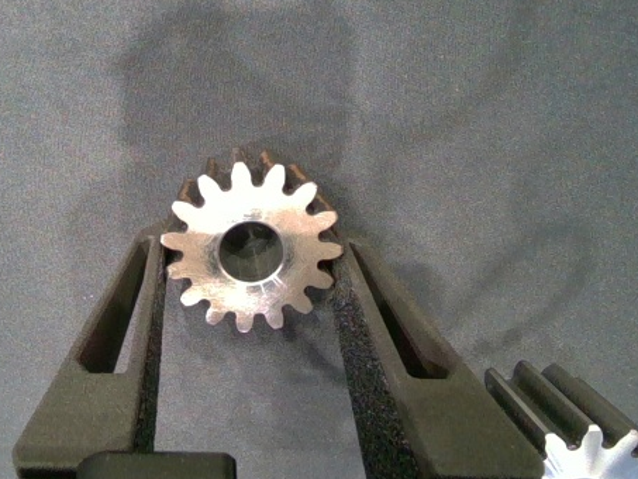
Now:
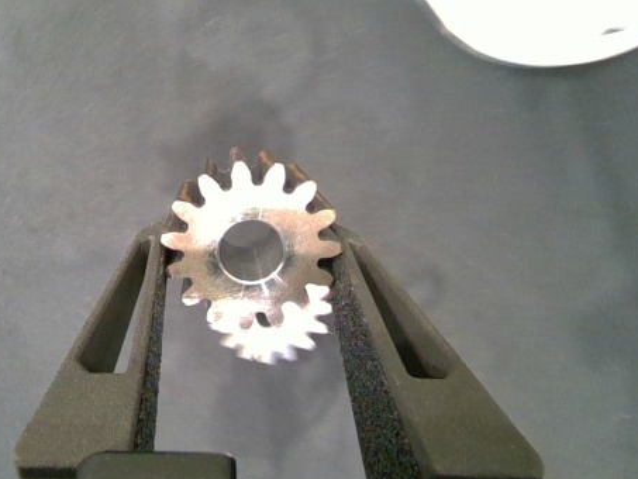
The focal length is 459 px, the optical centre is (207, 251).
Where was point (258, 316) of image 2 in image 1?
moved
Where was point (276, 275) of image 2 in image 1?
moved
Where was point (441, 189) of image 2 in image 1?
out of view
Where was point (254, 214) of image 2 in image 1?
moved
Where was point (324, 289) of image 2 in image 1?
moved
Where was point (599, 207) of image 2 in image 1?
out of view
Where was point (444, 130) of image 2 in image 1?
out of view
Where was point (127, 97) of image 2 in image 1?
[382, 122]
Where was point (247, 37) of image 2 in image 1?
[621, 38]
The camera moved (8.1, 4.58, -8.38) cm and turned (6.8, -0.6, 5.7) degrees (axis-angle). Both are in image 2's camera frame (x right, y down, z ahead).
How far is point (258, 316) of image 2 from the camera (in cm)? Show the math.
Match in image 1: it moved, so can't triangulate
Depth ≈ 12.0 cm
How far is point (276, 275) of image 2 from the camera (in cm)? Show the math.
Match in image 1: it moved, so can't triangulate
Depth ≈ 11.2 cm
